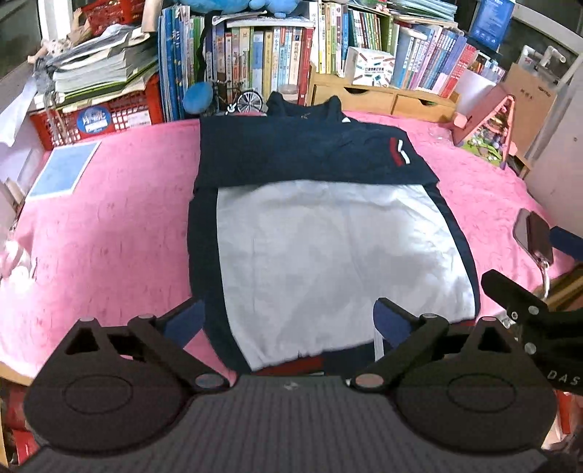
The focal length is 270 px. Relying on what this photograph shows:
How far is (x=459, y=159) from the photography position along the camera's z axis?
0.591 metres

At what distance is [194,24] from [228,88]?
18.7 centimetres

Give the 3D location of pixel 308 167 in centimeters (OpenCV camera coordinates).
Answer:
(3.0, -12.4, 46.2)

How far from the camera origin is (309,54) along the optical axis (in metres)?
0.527

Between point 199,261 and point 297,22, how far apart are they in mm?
536

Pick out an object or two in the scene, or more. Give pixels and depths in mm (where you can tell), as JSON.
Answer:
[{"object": "red crate", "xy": [101, 116], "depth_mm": 478}, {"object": "blue notebook", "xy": [61, 171], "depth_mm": 439}, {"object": "pink stand", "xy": [488, 127], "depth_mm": 553}, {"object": "key ring", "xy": [531, 236]}, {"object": "pink blanket", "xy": [120, 236], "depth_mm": 364}]

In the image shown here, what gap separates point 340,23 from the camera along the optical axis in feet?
1.670

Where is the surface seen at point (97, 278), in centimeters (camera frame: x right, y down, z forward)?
(-27.7, 5.6, 31.8)

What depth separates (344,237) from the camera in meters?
0.390

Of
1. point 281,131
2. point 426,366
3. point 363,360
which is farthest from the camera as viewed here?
point 281,131

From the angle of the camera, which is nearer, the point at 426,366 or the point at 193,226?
the point at 426,366

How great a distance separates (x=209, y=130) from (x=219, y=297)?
343 millimetres

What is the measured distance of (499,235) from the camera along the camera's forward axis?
0.452 m

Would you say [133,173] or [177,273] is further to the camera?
[133,173]

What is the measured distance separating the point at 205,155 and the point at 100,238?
22.9 cm

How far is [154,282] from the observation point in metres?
0.329

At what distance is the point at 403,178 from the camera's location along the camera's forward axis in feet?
1.581

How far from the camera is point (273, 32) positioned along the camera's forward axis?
0.491 metres
